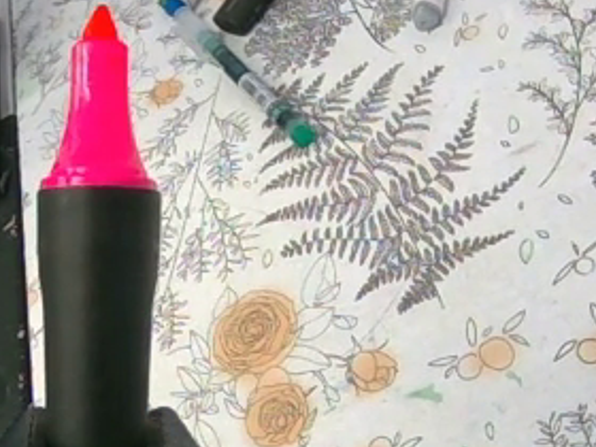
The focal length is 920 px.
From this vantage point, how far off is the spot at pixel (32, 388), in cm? 41.9 cm
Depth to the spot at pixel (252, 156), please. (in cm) 44.3 cm
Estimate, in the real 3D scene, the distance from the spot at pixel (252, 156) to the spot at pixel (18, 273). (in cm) 14.0 cm
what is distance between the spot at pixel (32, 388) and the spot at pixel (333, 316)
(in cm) 15.2 cm
